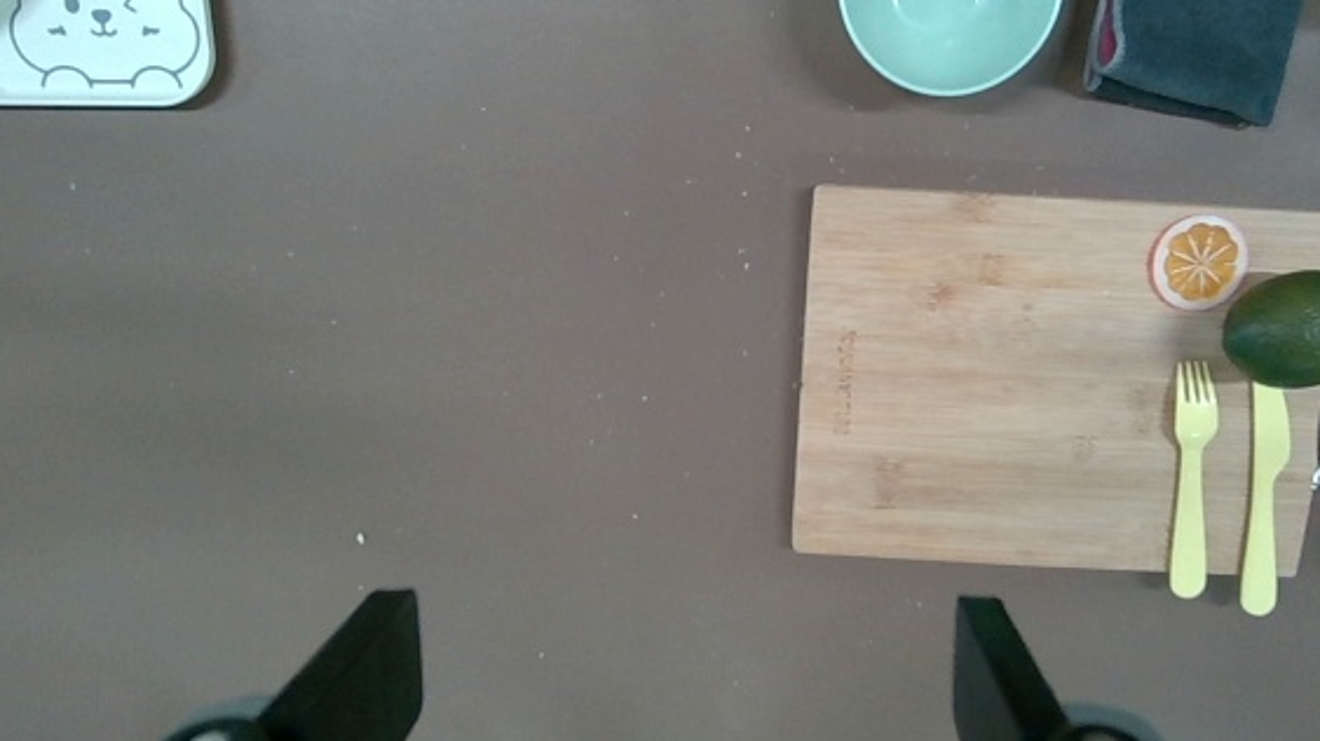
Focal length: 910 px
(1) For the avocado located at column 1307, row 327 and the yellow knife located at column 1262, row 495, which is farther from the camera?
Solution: The yellow knife is the farther one.
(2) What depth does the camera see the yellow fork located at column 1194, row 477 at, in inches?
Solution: I'd estimate 22.3 in.
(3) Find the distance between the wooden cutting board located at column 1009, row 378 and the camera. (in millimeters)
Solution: Around 560 mm.
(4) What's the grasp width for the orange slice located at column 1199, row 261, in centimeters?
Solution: Best guess: 5.9 cm.
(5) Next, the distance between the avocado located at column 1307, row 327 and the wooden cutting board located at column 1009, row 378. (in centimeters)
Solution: Straight line: 16.4 cm.
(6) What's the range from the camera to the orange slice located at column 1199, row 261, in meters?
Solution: About 0.538 m from the camera.
